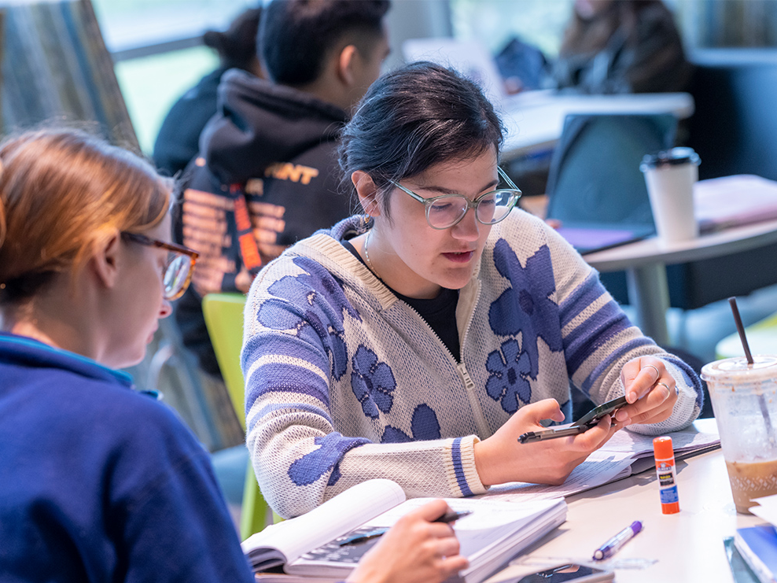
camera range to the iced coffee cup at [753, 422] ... 1.40 metres
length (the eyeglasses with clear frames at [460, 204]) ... 0.15 metres
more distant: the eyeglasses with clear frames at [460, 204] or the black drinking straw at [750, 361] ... the eyeglasses with clear frames
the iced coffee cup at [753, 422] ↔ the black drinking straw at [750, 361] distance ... 0.06 metres
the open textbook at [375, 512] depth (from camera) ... 1.46 metres
